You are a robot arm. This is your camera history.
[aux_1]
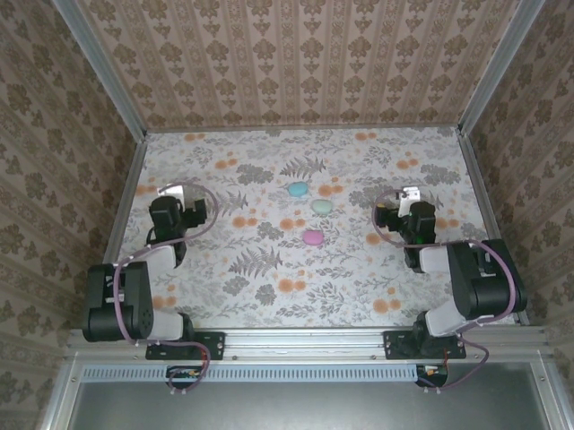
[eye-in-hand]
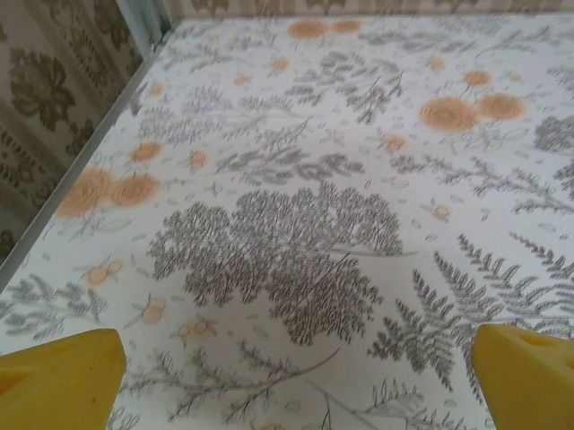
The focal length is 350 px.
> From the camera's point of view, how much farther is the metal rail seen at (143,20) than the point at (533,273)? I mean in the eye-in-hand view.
approximately 23.4 cm
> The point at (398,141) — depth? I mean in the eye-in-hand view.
approximately 25.7 cm
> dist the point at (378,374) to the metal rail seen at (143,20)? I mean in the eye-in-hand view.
approximately 46.2 cm
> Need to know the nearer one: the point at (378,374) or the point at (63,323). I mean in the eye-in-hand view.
the point at (378,374)
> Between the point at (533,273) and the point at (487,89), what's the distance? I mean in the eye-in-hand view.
approximately 16.4 cm
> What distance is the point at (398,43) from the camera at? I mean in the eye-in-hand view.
approximately 33.1 cm
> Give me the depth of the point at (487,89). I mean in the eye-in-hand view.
approximately 28.0 cm
